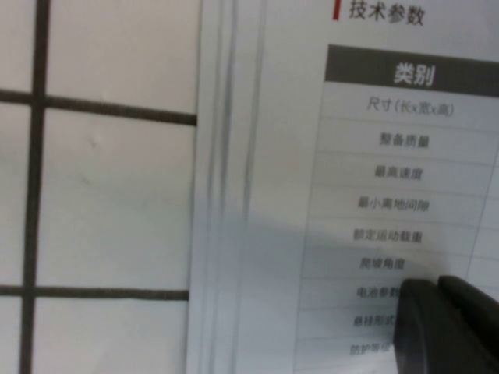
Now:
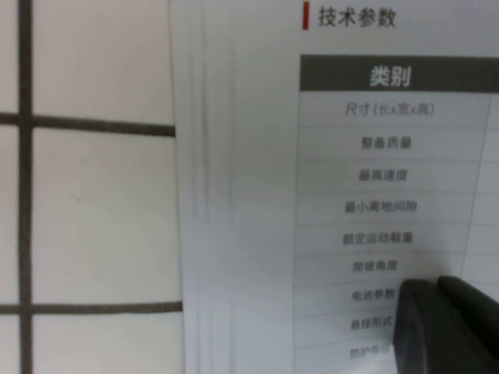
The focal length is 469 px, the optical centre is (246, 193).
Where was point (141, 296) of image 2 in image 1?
[146, 283]
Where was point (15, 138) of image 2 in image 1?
[26, 118]
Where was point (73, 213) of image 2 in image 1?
[82, 197]
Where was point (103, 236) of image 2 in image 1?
[111, 222]
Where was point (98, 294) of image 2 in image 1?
[103, 280]
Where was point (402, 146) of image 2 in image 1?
[420, 145]
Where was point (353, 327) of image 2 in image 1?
[356, 324]
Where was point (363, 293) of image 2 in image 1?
[369, 290]
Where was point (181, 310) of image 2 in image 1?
[186, 299]
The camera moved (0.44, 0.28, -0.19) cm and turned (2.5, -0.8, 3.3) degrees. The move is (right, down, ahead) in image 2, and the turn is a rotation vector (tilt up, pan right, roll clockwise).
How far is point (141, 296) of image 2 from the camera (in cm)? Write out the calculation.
Match in image 1: (146, 283)
Lens distortion: small
Without the rotation = (146, 283) rotated by (-2.5, 0.8, -3.3) degrees = (158, 310)
Shift in x = 158 - 141 = 17 px
Pixels from centre = 158 - 246 = -88 px
Depth = (focal length * move right - pixels from centre * move ahead) / shift = (469 * 0.44 - (-88) * (-0.19)) / 17 = (206.36 - 16.72) / 17 = 189.64 / 17 = 11.2 cm
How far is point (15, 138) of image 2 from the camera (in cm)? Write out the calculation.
Match in image 1: (26, 118)
Lens distortion: small
Without the rotation = (26, 118) rotated by (-2.5, 0.8, -3.3) degrees = (32, 152)
Shift in x = 32 - 15 = 17 px
Pixels from centre = 32 - 246 = -214 px
Depth = (focal length * move right - pixels from centre * move ahead) / shift = (469 * 0.44 - (-214) * (-0.19)) / 17 = (206.36 - 40.66) / 17 = 165.7 / 17 = 9.7 cm
